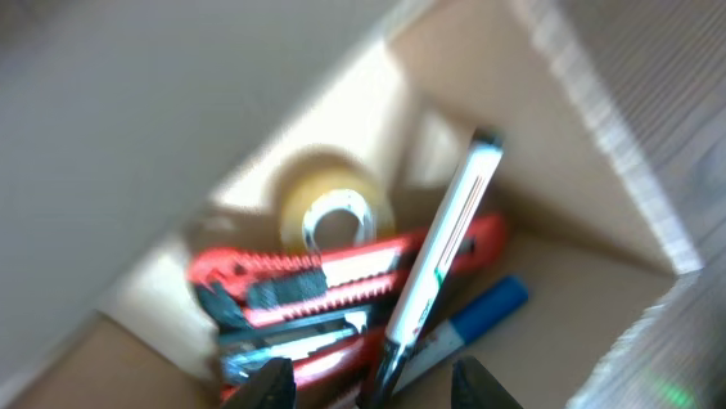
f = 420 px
Prompt: The blue-capped marker at <505, 296> - right of the hand or not?
Response: Yep.

Prompt: Tell me which way, left or right, the TCP should go for the tape roll at <336, 190>. Answer in a sentence.
Response: Horizontally, the tape roll at <336, 190> is offset from the gripper to the left.

Prompt: Would moving the gripper 130 millimeters in its pointing direction leave it still before the blue-capped marker at <505, 296>?
Response: Nope.

Prompt: In the approach direction, what's the distance between the fingertips and the tape roll at <336, 190> in mm? Answer in a sentence.
Response: Only counting the approach direction, the tape roll at <336, 190> is forward of the fingertip plane by 115 millimeters.

